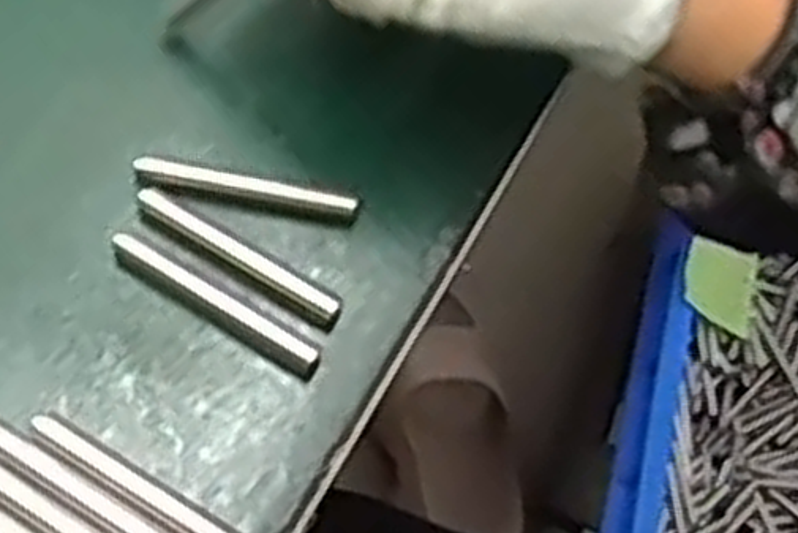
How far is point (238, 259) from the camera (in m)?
0.311
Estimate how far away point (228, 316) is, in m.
0.308
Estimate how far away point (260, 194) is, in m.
0.321
